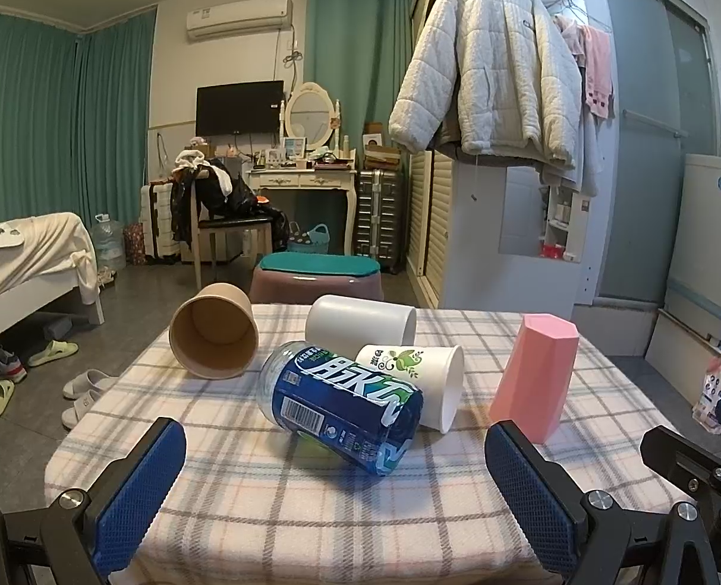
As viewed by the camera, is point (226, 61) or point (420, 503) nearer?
point (420, 503)

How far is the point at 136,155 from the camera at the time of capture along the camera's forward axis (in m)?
2.71

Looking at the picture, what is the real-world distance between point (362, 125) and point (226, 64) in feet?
4.13

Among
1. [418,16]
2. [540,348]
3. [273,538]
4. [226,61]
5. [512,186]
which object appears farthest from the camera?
[226,61]

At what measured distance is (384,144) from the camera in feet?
8.43

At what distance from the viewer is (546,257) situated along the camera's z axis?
1.33m

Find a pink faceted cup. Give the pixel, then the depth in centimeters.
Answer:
[532,376], 25.9 centimeters

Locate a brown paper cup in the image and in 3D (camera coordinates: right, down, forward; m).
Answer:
(214, 331), at (-0.162, 0.042, 0.385)

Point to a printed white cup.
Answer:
[415,381]

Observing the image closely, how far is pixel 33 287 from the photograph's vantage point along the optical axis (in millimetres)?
1043

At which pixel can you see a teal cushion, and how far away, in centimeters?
[318,264], 93.1 centimeters

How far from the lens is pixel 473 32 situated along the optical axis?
0.91 metres

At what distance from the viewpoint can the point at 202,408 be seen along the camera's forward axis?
0.954 ft

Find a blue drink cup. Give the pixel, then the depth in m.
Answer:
(342, 408), 0.222 m

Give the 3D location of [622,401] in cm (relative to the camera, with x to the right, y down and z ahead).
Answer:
(29.2, 11.2, 31.6)

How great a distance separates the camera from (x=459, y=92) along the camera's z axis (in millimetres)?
1004

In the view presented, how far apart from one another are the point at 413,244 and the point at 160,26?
2985 millimetres

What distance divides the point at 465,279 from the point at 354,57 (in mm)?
2112

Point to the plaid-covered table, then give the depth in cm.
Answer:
[289, 506], 20.2 cm

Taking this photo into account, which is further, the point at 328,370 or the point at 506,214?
the point at 506,214

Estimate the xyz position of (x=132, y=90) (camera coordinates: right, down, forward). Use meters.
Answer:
(-2.030, -1.914, 2.500)

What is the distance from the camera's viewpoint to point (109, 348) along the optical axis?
1.32m

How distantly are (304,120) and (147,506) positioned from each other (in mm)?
2845
